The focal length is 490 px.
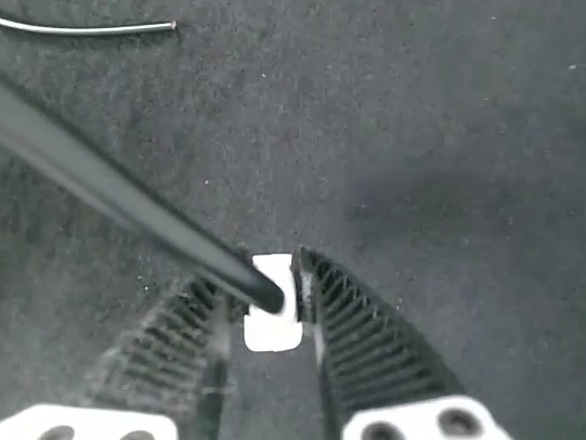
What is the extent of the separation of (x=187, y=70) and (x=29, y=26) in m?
0.052

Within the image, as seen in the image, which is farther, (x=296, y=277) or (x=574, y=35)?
(x=574, y=35)

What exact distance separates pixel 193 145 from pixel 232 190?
2.1cm

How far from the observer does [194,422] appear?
84 mm

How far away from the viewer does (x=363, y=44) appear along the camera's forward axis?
0.562 feet

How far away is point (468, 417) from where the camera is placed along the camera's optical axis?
0.261 feet

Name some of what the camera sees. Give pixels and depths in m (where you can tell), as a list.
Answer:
- thick black cord [91,177]
- small white block [271,336]: 0.124 m

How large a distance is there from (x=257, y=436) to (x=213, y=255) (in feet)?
0.438

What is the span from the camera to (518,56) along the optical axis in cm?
17.6

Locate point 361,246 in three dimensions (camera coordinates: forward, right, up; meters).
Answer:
(0.187, 0.026, -0.010)

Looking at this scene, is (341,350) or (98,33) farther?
(98,33)

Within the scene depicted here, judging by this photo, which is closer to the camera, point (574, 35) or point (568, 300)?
point (574, 35)

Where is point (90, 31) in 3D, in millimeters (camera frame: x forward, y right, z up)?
(162, -67, 62)

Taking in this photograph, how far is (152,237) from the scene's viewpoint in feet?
0.266

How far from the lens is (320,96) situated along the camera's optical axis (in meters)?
0.174

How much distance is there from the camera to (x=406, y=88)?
0.176m

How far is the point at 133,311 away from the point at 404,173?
0.370 ft

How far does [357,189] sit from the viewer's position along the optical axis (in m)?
0.182
